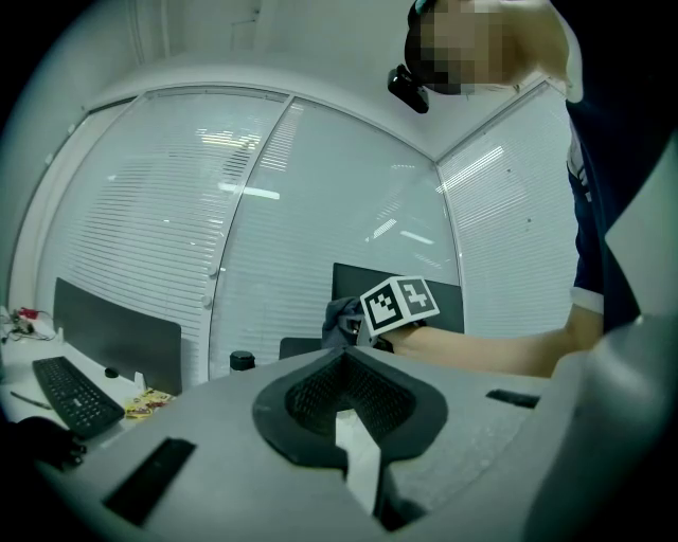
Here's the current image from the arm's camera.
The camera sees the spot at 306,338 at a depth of 46.8 cm.
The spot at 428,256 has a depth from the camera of 84.4 cm.
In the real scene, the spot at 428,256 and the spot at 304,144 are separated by 90.7 cm, point to point.
